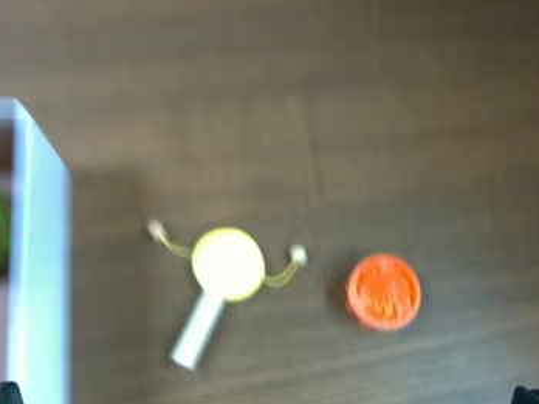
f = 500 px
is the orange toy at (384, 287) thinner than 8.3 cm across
Yes.
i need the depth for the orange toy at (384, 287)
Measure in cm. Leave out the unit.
35.3
